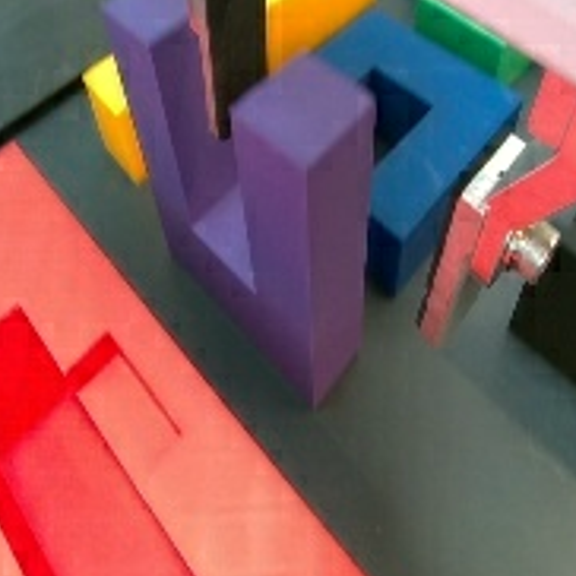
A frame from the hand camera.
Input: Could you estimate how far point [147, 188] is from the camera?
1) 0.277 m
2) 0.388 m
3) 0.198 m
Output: 1
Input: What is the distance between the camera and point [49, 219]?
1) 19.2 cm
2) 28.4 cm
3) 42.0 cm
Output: 1
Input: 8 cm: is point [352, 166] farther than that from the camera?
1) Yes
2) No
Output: 1
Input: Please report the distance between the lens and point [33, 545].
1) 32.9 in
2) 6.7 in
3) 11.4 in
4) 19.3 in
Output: 2
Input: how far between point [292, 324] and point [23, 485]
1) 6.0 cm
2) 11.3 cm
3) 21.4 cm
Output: 2
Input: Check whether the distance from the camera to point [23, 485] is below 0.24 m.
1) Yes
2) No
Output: 1
